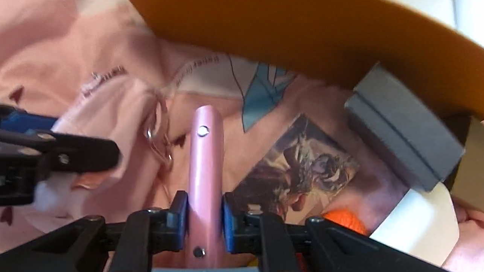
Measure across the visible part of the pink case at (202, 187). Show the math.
True size ~ 1.5 cm
Edge pixels: (187, 187), (222, 187)
Apparent size = 222 - 187 = 35 px
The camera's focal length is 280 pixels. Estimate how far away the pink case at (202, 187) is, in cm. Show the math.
Depth = focal length * true size / apparent size = 280 * 1.5 / 35 = 12.0 cm
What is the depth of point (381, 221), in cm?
16.5
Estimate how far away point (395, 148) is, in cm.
12.7
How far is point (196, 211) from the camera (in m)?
0.114
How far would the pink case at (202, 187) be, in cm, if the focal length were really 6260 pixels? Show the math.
Depth = focal length * true size / apparent size = 6260 * 1.5 / 35 = 268.3 cm
